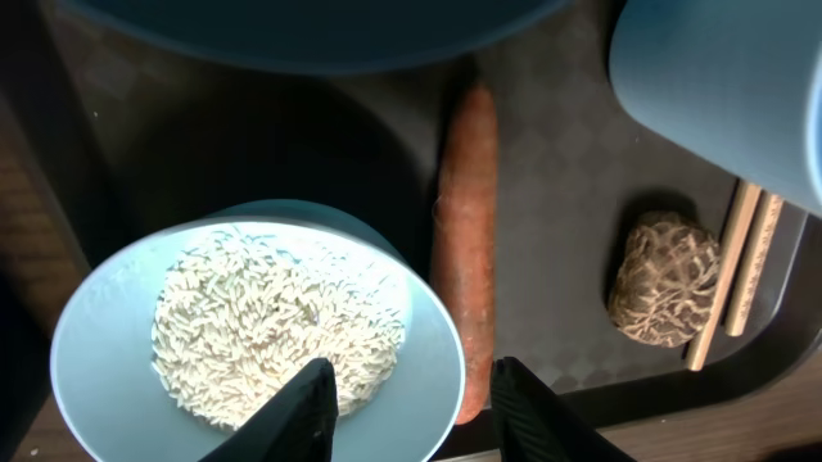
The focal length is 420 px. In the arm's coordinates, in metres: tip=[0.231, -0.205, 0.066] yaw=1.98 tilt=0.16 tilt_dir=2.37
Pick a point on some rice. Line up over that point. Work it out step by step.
Rice: pixel (263, 309)
Going straight down, the gripper lands at: (384, 245)
Offset right in the picture ≈ -0.045 m
Offset up in the picture ≈ -0.018 m
Picture right, in the arm's axes = (cos(yaw), sin(yaw)) = (cos(1.98), sin(1.98)) = (-0.398, 0.917)
Picture up, in the arm's axes = (-sin(yaw), cos(yaw)) = (-0.917, -0.398)
Move = offset right × picture right + offset up × picture up = -0.045 × (-0.398, 0.917) + (-0.018) × (-0.917, -0.398) = (0.034, -0.034) m
New position = tip + move = (0.231, -0.205) + (0.034, -0.034) = (0.265, -0.239) m
Length of the move = √(0.034² + (-0.034)²) = 0.048 m
Lined up to begin with (within 0.02 m)? 0.048 ≥ 0.02, so no
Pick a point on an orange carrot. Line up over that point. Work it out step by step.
Orange carrot: pixel (466, 203)
Going straight down, the gripper lands at: (384, 245)
Offset right in the picture ≈ 0.026 m
Offset up in the picture ≈ 0.023 m
Picture right, in the arm's axes = (cos(yaw), sin(yaw)) = (cos(1.98), sin(1.98)) = (-0.398, 0.917)
Picture up, in the arm's axes = (-sin(yaw), cos(yaw)) = (-0.917, -0.398)
Move = offset right × picture right + offset up × picture up = 0.026 × (-0.398, 0.917) + 0.023 × (-0.917, -0.398) = (-0.031, 0.015) m
New position = tip + move = (0.231, -0.205) + (-0.031, 0.015) = (0.200, -0.190) m
Length of the move = √((-0.031)² + 0.015²) = 0.034 m
Lined up to begin with (within 0.02 m)? 0.034 ≥ 0.02, so no
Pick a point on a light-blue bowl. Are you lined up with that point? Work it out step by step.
Light-blue bowl: pixel (130, 425)
Going straight down, the gripper lands at: (384, 245)
Offset right in the picture ≈ -0.088 m
Offset up in the picture ≈ -0.046 m
Picture right, in the arm's axes = (cos(yaw), sin(yaw)) = (cos(1.98), sin(1.98)) = (-0.398, 0.917)
Picture up, in the arm's axes = (-sin(yaw), cos(yaw)) = (-0.917, -0.398)
Move = offset right × picture right + offset up × picture up = -0.088 × (-0.398, 0.917) + (-0.046) × (-0.917, -0.398) = (0.077, -0.062) m
New position = tip + move = (0.231, -0.205) + (0.077, -0.062) = (0.308, -0.267) m
Length of the move = √(0.077² + (-0.062)²) = 0.099 m
Lined up (within 0.02 m)? 0.099 ≥ 0.02, so no
